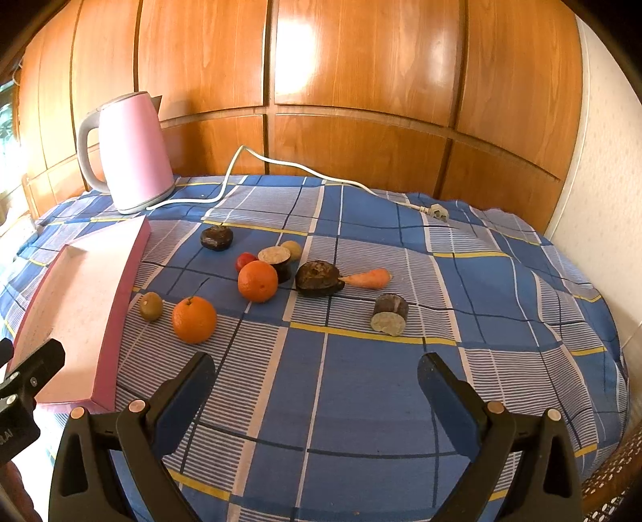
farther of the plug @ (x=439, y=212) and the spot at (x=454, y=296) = plug @ (x=439, y=212)
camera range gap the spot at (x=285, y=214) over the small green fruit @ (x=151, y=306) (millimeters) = 183
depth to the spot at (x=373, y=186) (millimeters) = 511
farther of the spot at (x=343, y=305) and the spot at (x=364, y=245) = spot at (x=364, y=245)
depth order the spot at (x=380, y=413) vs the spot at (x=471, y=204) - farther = spot at (x=471, y=204)
